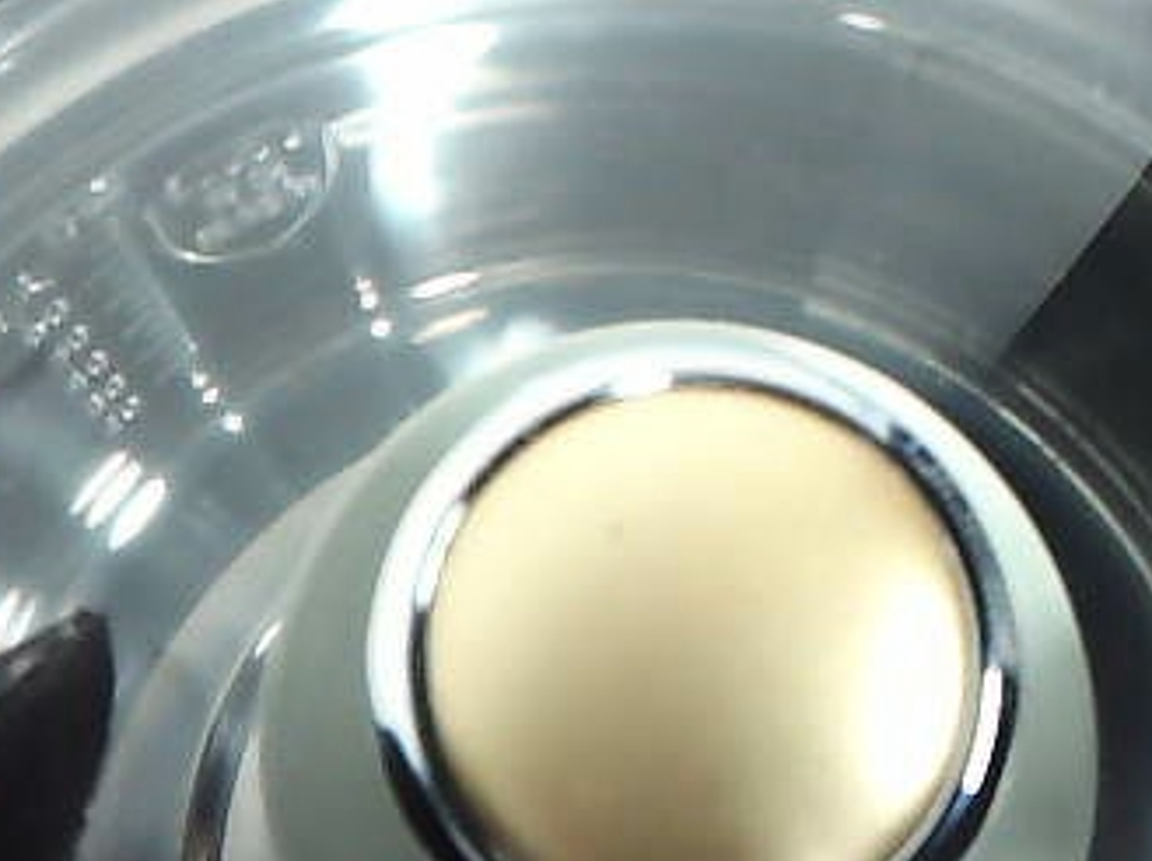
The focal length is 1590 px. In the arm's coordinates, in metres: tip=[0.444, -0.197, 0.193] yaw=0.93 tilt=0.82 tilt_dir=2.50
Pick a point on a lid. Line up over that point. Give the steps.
Lid: pixel (215, 225)
Going straight down, the gripper lands at: (648, 655)
Offset right in the picture ≈ -0.056 m
Offset up in the picture ≈ 0.070 m
Picture right, in the arm's axes = (cos(yaw), sin(yaw)) = (cos(0.93), sin(0.93)) = (0.598, 0.802)
Picture up, in the arm's axes = (-sin(yaw), cos(yaw)) = (-0.802, 0.598)
Move = offset right * picture right + offset up * picture up = -0.056 * (0.598, 0.802) + 0.070 * (-0.802, 0.598) = (-0.090, -0.003) m
Goal = tip + move = (0.444, -0.197) + (-0.090, -0.003) = (0.354, -0.200) m
Distance to move = sqrt((-0.090)^2 + (-0.003)^2) = 0.090 m
Lined up to begin with (within 0.02 m)? 0.090 >= 0.02, so no
